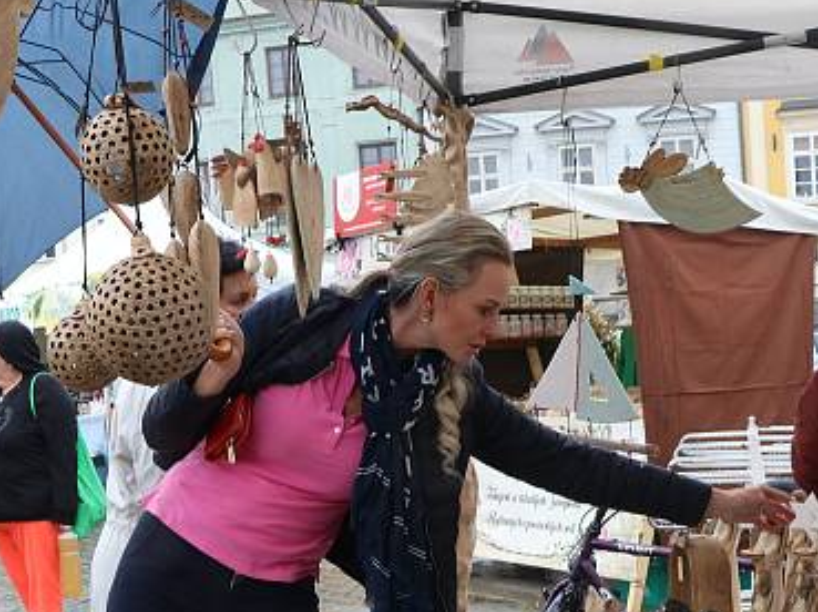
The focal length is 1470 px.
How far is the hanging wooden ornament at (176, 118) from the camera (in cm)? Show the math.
Edges: (173, 69), (186, 155)
Actual span ≈ 11.4 cm
Apparent span = √((186 - 173)² + (155 - 69)²) = 87 px
Distance = focal length × actual span / apparent span = 1470 × 11.4 / 87 = 192.6 cm
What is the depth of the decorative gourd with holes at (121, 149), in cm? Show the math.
Edges: (121, 93), (121, 205)
Actual span ≈ 13.5 cm
Apparent span = 205 - 93 = 112 px
Distance = focal length × actual span / apparent span = 1470 × 13.5 / 112 = 177.2 cm
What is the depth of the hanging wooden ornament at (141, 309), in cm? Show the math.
Edges: (151, 249), (151, 386)
Actual span ≈ 15.9 cm
Apparent span = 386 - 249 = 137 px
Distance = focal length × actual span / apparent span = 1470 × 15.9 / 137 = 170.6 cm
